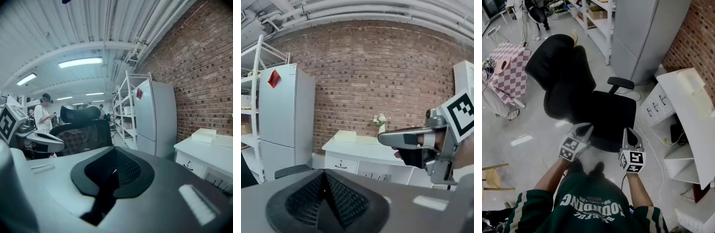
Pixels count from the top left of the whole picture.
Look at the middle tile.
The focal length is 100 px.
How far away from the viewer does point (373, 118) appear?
4.733 feet

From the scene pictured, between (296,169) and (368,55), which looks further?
(368,55)

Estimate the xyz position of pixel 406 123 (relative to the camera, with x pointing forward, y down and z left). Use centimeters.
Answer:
(144.5, 8.9, -68.1)

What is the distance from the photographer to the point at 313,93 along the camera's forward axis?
128.2cm

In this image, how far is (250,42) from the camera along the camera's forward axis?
3.686 feet

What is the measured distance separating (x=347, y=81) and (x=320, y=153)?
3.892 feet

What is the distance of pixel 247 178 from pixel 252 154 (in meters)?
1.638

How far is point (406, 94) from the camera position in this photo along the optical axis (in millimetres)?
1418

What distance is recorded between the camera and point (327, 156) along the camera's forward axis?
912 mm

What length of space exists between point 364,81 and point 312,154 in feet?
4.501

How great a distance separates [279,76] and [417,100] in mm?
1741

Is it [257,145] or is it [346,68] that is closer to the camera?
[257,145]

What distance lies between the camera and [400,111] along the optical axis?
1435 millimetres

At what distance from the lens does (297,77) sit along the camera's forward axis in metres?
0.829

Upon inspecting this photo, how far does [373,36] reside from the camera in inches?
53.46

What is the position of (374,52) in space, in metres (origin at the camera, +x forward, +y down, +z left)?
(1.377, -0.904, -0.281)

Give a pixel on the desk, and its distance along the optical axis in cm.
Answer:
[367, 145], 112.1 cm

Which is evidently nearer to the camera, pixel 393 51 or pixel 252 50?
pixel 252 50
